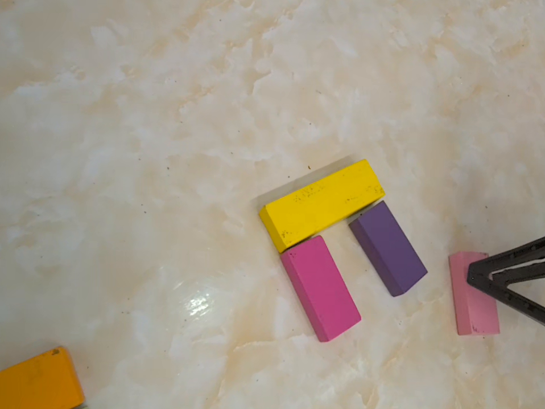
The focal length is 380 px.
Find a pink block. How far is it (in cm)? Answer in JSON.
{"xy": [306, 260], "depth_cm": 24.4}
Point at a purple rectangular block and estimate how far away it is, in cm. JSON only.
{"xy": [379, 233], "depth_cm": 27.1}
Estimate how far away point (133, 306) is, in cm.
21.4
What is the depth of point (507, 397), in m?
0.30
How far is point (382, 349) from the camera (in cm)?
26.6
